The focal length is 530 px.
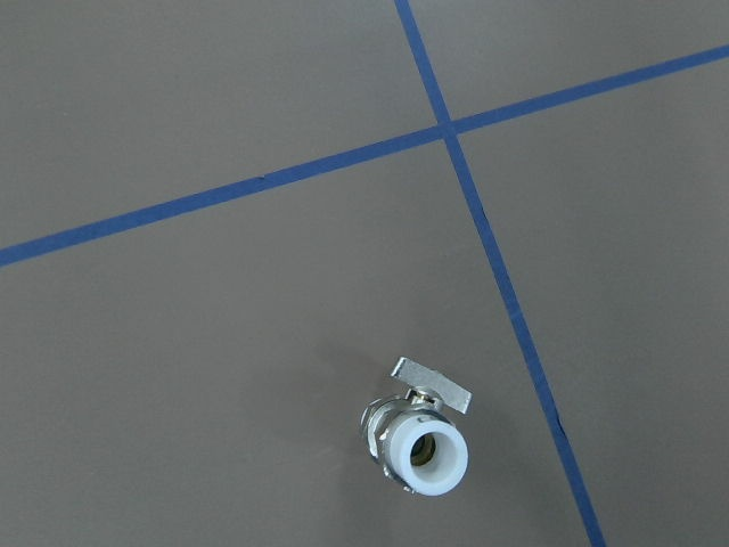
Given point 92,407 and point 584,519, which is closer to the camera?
point 92,407

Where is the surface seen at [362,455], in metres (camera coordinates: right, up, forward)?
(-0.001, -0.113, 0.334)

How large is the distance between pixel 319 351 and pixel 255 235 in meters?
0.084

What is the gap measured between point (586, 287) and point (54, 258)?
34.8 cm

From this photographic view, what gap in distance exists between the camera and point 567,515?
35.5cm

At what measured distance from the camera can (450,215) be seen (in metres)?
0.364

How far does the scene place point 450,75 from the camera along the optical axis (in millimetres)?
376

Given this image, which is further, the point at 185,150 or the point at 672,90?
the point at 672,90

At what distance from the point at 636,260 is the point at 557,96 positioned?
0.440 feet

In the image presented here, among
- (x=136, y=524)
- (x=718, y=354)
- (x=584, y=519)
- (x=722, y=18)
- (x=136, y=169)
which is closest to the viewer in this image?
(x=136, y=524)

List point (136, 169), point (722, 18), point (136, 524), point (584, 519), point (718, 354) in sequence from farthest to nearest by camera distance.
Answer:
point (722, 18) → point (718, 354) → point (584, 519) → point (136, 169) → point (136, 524)

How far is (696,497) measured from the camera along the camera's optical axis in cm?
37.6

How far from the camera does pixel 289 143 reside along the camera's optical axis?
0.348 m

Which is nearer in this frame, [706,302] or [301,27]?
[301,27]

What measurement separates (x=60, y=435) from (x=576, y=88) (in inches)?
16.39

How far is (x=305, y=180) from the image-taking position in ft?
1.139

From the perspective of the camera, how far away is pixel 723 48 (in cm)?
42.7

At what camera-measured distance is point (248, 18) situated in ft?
1.155

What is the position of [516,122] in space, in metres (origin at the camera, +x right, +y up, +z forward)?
(0.110, 0.111, 0.382)

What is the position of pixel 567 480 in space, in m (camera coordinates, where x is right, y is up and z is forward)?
(0.138, -0.139, 0.358)

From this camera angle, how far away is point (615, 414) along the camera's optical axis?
0.371 metres

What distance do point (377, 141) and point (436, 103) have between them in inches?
2.09

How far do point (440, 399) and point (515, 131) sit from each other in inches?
8.08
